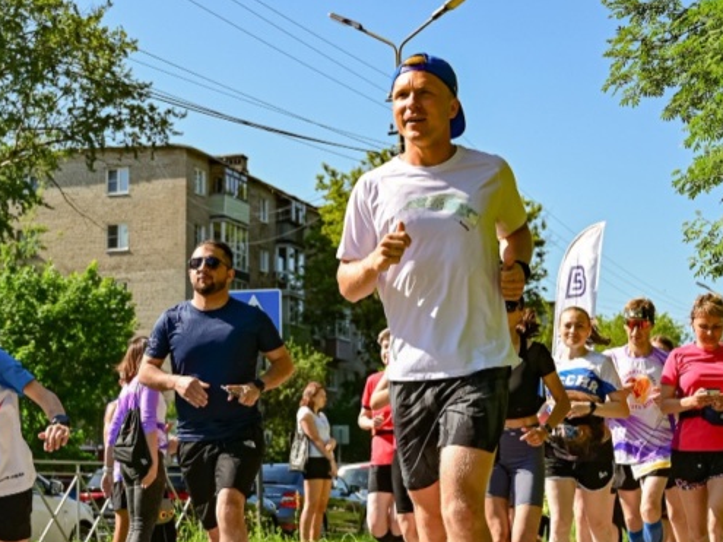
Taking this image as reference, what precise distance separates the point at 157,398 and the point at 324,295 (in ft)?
202

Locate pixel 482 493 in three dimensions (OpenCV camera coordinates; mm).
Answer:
(442, 810, 5601)

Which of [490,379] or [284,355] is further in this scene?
[284,355]

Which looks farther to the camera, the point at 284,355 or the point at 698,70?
the point at 698,70

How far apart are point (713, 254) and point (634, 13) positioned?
5.29 meters

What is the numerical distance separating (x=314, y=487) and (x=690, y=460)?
1127 cm

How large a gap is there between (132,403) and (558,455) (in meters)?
3.42

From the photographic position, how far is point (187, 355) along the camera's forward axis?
8.56 meters

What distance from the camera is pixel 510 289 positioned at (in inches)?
231

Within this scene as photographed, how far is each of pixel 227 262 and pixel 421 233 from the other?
122 inches

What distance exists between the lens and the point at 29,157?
131ft

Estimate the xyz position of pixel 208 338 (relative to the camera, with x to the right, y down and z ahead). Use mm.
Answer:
(-852, 374, 8542)

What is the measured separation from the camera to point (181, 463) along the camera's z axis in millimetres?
8427

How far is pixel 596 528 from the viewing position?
443 inches

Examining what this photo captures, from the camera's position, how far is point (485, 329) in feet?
19.0

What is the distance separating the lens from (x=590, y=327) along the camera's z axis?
11.0m

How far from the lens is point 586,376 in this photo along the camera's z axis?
35.2 feet

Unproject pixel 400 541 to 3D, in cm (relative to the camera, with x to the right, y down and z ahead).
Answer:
(30, 207, 1175)

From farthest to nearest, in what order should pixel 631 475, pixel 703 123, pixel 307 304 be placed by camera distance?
pixel 307 304
pixel 703 123
pixel 631 475

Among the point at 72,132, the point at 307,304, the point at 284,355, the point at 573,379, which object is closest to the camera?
the point at 284,355

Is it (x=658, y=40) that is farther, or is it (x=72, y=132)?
(x=72, y=132)

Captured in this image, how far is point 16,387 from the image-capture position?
22.7 ft

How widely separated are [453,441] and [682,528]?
21.1 ft
